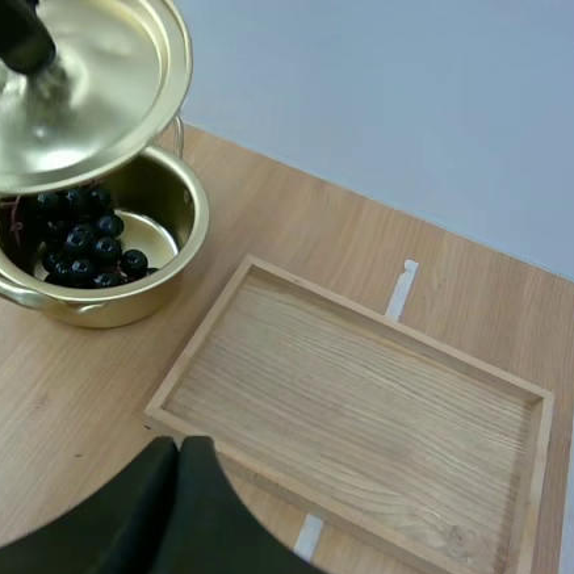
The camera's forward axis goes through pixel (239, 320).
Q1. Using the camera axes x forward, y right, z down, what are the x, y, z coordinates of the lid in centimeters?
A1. (26.4, -6.6, -11.9)

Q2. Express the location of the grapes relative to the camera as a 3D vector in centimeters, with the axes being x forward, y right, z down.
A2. (37.5, -11.3, -5.8)

